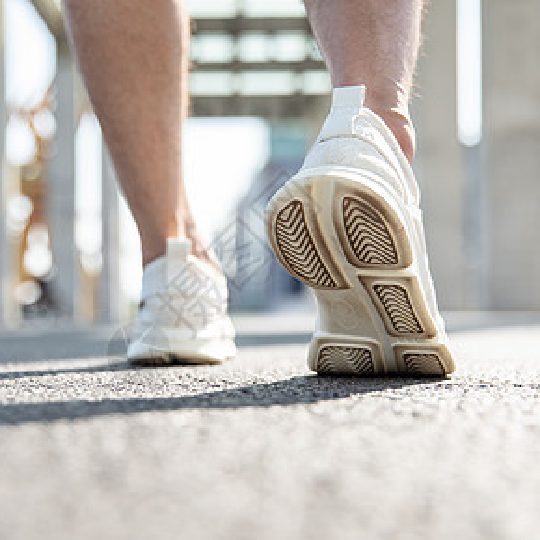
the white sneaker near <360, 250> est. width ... 0.118 m.
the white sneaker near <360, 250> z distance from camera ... 0.944 m.
